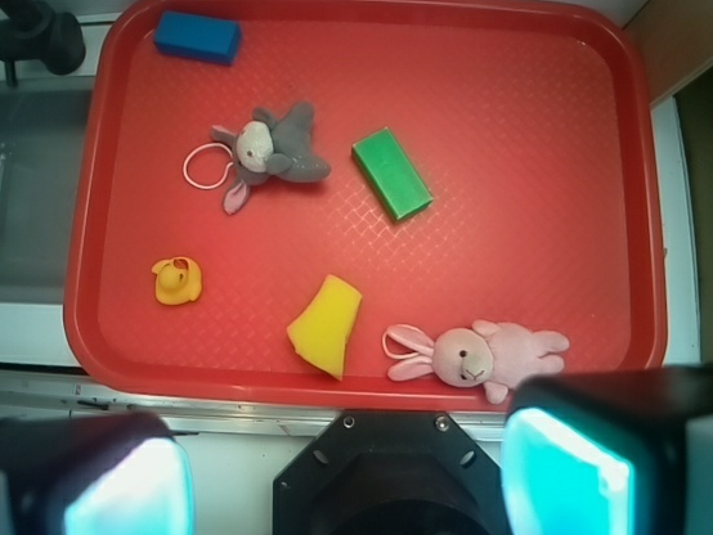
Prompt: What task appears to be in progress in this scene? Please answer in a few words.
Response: Picking up or sorting small items

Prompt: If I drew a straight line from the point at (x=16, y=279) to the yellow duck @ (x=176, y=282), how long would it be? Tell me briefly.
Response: The distance separating the point at (x=16, y=279) and the yellow duck @ (x=176, y=282) is roughly 13.1cm.

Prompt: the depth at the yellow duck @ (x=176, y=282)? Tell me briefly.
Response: From the lens, the yellow duck @ (x=176, y=282) is about 27.3cm away.

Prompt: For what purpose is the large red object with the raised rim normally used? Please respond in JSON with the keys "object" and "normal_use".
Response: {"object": "red tray", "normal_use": "carrying or holding items, such as food and dishes"}

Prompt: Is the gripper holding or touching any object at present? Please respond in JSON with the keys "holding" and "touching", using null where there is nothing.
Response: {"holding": null, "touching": null}

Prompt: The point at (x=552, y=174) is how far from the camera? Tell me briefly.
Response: From the lens, the point at (x=552, y=174) is about 29.8cm away.

